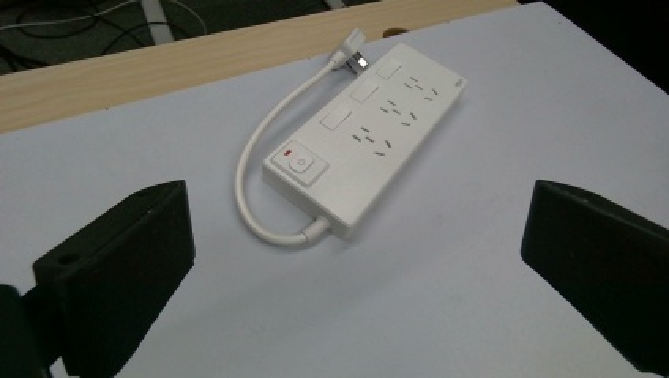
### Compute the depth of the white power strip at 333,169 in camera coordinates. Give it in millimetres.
Roughly 264 mm.

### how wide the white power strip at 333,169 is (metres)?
Roughly 0.084 m.

